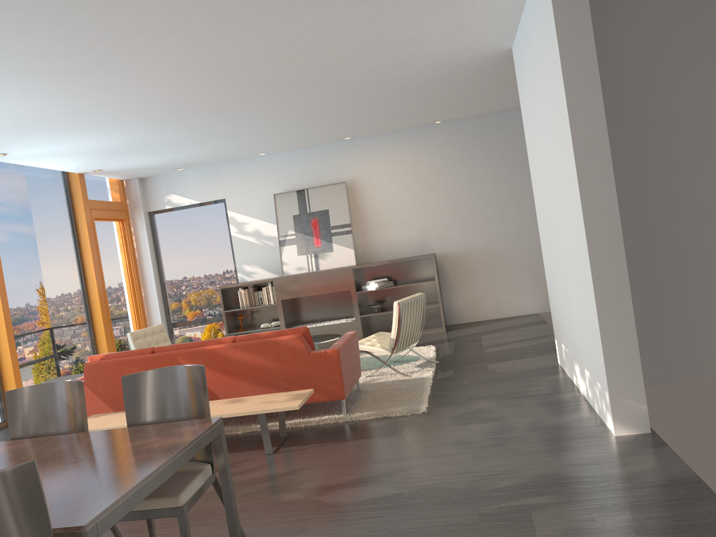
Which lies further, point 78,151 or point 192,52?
point 78,151

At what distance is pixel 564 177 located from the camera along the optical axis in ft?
14.3

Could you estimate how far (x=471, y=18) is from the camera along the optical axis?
505cm

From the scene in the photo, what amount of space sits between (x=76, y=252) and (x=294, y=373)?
5.38 metres

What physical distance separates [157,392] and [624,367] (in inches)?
112

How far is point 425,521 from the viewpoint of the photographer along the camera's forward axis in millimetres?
3194

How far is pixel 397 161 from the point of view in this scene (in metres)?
9.81

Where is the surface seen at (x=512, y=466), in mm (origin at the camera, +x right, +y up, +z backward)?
(936, -1226, -3746)

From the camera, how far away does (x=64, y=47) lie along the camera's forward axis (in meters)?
4.35

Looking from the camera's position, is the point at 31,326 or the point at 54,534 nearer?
the point at 54,534

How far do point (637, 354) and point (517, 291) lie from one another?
574 centimetres

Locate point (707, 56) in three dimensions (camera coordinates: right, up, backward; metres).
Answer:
(2.67, 1.58, -4.73)

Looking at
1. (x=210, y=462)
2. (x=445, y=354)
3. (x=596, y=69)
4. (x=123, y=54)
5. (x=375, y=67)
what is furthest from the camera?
(x=445, y=354)

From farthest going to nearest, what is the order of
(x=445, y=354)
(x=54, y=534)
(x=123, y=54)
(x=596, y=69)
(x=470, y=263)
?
(x=470, y=263), (x=445, y=354), (x=123, y=54), (x=596, y=69), (x=54, y=534)

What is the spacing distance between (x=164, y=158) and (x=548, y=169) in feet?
19.5

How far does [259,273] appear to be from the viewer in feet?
33.7

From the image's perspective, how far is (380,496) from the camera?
3599 mm

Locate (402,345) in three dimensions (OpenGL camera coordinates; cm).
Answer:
(48, -88, -665)

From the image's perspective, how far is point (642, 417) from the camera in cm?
394

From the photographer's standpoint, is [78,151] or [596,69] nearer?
[596,69]

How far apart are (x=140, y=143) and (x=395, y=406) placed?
15.6 ft

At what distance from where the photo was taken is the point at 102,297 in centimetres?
925

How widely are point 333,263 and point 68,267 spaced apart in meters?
3.84
